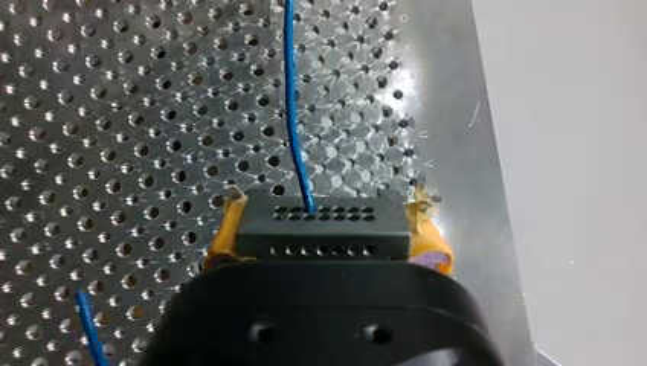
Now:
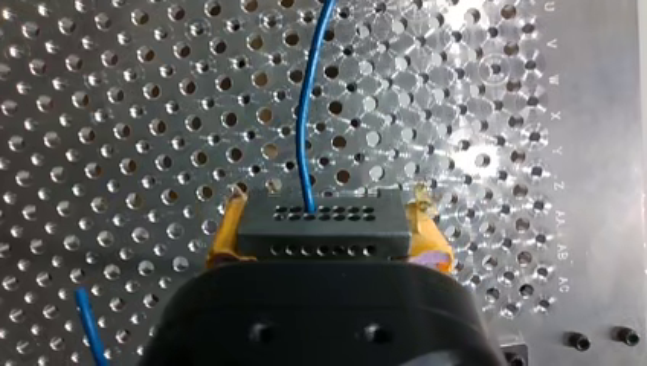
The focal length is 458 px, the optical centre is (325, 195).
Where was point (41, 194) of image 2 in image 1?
out of view
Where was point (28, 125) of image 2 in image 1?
out of view
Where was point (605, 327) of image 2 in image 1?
out of view
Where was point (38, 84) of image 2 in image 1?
out of view
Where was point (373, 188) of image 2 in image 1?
hidden
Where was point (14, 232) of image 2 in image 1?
out of view
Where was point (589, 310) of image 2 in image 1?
out of view
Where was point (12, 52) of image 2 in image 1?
out of view
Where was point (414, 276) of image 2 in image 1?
on the gripper
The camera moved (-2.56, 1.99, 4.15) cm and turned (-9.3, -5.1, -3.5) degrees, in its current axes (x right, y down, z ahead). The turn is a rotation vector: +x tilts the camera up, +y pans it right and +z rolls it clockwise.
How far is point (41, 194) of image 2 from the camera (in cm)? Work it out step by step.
In image 1: out of view, so can't triangulate
Depth by eye ≈ 27.5 cm
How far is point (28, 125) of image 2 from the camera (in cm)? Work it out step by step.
In image 1: out of view, so can't triangulate
Depth by eye ≈ 26.8 cm
